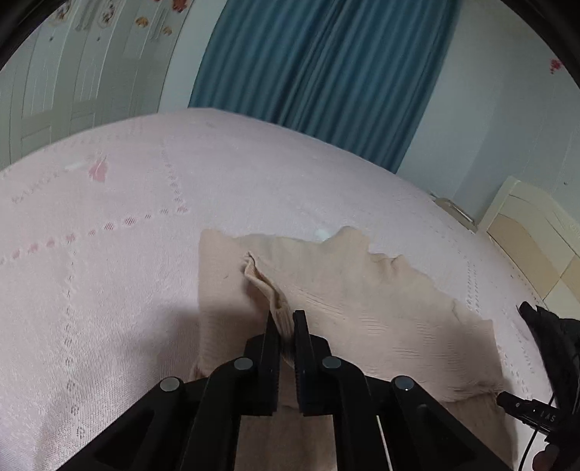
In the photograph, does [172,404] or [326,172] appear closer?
[172,404]

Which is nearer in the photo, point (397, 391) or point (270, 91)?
point (397, 391)

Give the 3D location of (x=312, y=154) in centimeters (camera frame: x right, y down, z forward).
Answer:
(8.1, -29.6, 82.8)

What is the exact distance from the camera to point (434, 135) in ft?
5.601

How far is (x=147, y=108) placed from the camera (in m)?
1.586

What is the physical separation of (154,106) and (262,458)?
2393mm

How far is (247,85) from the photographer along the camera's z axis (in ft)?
5.287

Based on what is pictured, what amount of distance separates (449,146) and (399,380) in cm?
238.4

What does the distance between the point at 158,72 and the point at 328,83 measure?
144.2 centimetres

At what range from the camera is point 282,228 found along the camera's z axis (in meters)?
0.318

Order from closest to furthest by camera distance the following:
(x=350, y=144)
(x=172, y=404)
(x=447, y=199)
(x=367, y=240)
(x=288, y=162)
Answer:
1. (x=172, y=404)
2. (x=367, y=240)
3. (x=288, y=162)
4. (x=447, y=199)
5. (x=350, y=144)

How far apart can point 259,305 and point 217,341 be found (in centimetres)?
4.1

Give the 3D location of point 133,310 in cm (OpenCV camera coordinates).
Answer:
(-11.8, 5.4, 14.3)

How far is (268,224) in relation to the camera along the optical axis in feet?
1.028

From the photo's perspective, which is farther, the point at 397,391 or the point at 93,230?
the point at 93,230

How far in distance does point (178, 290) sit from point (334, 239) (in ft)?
0.629

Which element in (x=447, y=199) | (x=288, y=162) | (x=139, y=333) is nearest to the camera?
(x=139, y=333)

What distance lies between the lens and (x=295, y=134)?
117.2cm

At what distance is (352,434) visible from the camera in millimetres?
42

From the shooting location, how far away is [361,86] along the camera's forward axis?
1.559 m

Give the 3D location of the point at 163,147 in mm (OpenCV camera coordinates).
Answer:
(-273, -200, 442)

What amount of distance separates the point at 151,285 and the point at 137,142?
0.436 meters

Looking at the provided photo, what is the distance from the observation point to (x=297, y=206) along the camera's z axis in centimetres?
39.4
